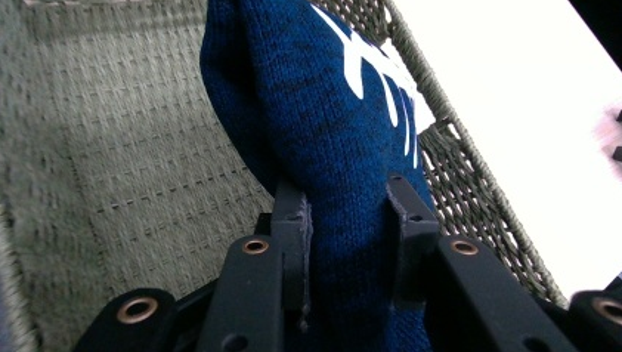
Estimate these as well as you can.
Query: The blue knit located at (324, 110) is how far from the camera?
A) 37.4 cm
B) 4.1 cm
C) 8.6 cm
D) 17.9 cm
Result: C
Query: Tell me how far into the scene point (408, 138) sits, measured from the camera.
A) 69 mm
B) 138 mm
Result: B
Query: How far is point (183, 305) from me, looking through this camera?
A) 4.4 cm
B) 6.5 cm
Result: B
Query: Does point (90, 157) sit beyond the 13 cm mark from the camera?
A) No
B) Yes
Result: B
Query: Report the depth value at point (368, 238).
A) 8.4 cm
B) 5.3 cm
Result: A
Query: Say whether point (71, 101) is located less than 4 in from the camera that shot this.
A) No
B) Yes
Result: A
